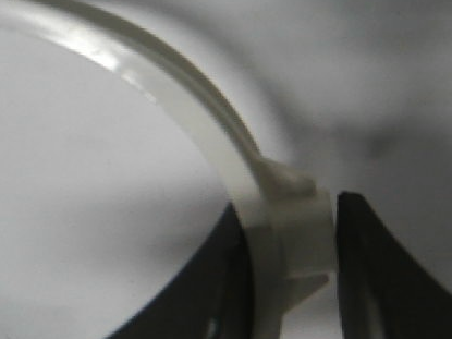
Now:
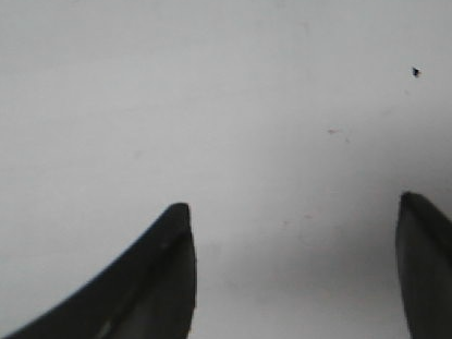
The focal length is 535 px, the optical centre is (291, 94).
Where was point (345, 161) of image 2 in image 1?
out of view
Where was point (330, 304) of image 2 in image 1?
out of view
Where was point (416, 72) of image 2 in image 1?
out of view
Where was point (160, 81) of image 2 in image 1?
out of view
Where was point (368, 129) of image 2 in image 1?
out of view
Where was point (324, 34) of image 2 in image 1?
out of view
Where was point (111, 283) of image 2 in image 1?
on the gripper
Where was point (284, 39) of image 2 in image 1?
out of view
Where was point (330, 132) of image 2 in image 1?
out of view
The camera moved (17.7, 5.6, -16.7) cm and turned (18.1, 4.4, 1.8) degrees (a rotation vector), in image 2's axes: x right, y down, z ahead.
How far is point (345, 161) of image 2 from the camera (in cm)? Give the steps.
Same point in image 1: out of view, so can't triangulate
Depth by eye ≈ 29.8 cm
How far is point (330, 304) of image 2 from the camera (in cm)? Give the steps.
Same point in image 1: out of view, so can't triangulate
Depth by eye ≈ 28.9 cm
